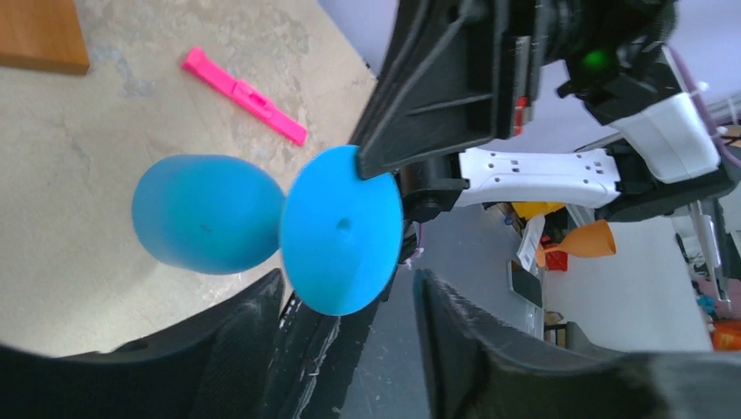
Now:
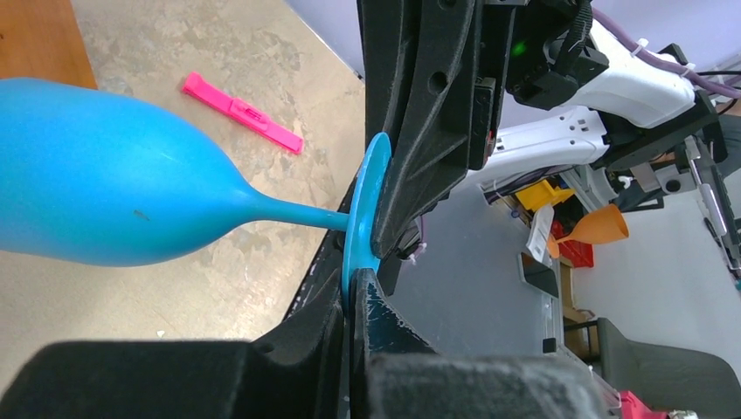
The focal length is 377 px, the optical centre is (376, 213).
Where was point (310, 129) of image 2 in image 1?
[315, 120]
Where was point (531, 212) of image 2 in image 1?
[524, 220]
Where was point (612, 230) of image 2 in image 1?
[601, 246]
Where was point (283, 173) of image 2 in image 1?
[284, 165]
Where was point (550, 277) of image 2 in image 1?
[535, 285]
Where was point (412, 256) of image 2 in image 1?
[408, 260]
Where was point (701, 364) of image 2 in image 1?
hidden
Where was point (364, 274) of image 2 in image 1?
moved
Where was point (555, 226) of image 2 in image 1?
[545, 236]
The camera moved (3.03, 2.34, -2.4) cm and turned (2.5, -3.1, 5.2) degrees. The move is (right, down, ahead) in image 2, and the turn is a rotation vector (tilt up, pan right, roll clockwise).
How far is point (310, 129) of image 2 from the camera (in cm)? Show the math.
Same point in image 1: (315, 120)
Lens distortion: small
Corrected for the turn = (315, 120) rotated by (-2.5, 3.1, -5.2) degrees = (329, 143)
Shift in x = 329 - 310 = 19 px
Pixels from centre = 329 - 376 = -47 px
Depth = (focal length × move right - pixels from centre × move ahead) / shift = (377 × 3.03 - (-47) × (-2.4)) / 19 = (1142.31 - 112.8) / 19 = 1029.51 / 19 = 54.2 cm
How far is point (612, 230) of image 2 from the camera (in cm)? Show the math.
Same point in image 1: (601, 246)
Lens distortion: small
Corrected for the turn = (601, 246) rotated by (-2.5, 3.1, -5.2) degrees = (633, 242)
Shift in x = 633 - 612 = 21 px
Pixels from centre = 633 - 376 = 257 px
Depth = (focal length × move right - pixels from centre × move ahead) / shift = (377 × 3.03 - 257 × (-2.4)) / 21 = (1142.31 - (-616.8)) / 21 = 1759.11 / 21 = 83.8 cm
